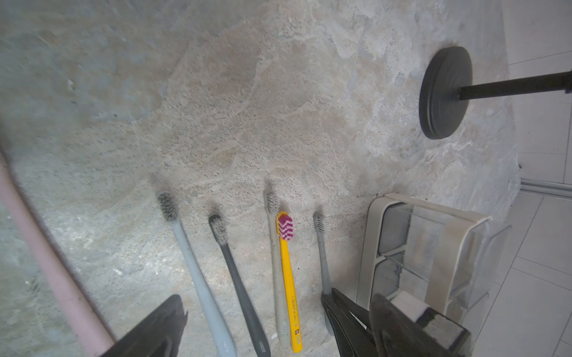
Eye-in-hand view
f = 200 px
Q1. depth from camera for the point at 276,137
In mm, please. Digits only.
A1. 174

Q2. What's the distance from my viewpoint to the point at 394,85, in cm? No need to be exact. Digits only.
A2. 24

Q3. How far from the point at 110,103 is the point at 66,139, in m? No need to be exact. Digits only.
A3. 0.03

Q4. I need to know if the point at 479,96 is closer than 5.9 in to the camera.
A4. Nope.

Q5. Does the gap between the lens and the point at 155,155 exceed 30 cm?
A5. Nope.

